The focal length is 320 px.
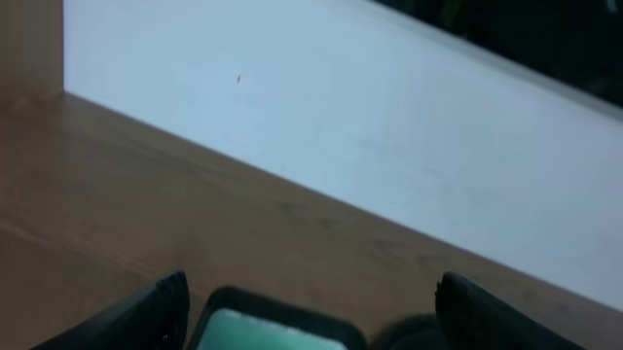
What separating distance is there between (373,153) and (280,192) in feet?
0.658

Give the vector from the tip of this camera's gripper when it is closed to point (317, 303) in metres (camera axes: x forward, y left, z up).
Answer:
(0.339, -0.007, -0.143)

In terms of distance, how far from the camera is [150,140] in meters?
0.620

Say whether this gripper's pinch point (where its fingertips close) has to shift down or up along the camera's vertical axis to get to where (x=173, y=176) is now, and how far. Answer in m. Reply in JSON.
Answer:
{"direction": "up", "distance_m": 0.033}

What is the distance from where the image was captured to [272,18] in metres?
0.557

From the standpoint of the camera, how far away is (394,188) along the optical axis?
0.661m

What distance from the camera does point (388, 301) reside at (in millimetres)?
485

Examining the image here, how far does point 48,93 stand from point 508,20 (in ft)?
2.877

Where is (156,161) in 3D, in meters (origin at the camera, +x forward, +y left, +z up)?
(0.571, 0.285, 0.025)

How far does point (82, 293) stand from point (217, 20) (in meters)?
0.475

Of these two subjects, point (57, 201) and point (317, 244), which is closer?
point (57, 201)

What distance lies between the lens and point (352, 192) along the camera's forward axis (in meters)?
0.678

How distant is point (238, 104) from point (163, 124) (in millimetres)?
179

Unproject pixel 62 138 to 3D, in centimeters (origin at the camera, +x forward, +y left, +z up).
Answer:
(53.3, 42.7, 6.4)

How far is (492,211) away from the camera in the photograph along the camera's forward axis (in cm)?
65.6

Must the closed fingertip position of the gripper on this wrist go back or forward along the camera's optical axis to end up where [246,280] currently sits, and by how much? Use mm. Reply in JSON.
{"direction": "forward", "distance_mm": 328}

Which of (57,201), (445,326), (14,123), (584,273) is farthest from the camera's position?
(584,273)

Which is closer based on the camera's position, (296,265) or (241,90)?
(296,265)

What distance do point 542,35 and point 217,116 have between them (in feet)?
2.001

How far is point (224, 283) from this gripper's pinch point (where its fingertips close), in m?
0.349

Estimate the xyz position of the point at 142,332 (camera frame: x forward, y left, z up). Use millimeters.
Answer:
(71, 39, -36)

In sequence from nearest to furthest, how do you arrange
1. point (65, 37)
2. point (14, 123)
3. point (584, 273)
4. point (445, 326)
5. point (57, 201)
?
point (445, 326) → point (57, 201) → point (14, 123) → point (65, 37) → point (584, 273)

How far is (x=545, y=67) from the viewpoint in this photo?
55.4cm

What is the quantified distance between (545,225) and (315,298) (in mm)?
532

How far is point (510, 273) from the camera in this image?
0.686 meters

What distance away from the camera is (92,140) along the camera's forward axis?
1.825 ft

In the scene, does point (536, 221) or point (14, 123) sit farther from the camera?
point (536, 221)
